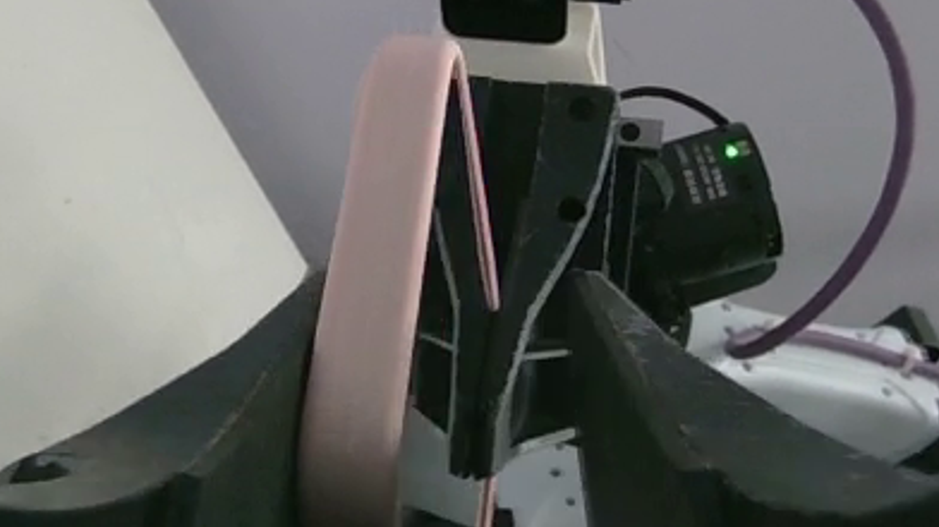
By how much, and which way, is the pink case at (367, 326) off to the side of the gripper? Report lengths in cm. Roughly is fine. Left by 1 cm.
